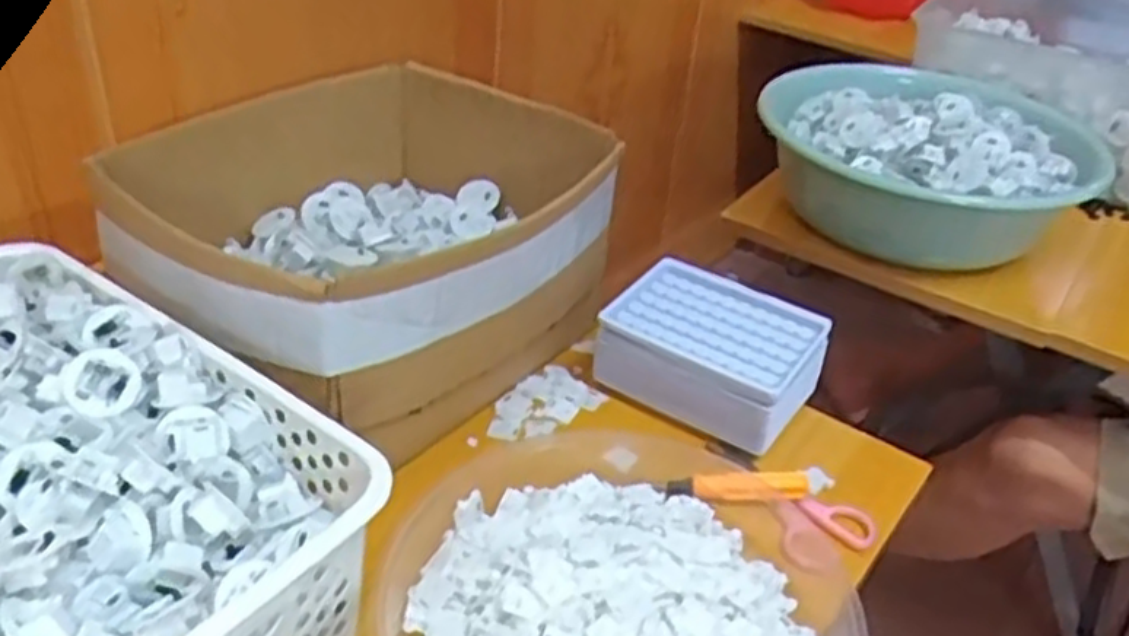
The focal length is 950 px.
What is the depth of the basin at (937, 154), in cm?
86.5
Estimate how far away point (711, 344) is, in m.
0.620
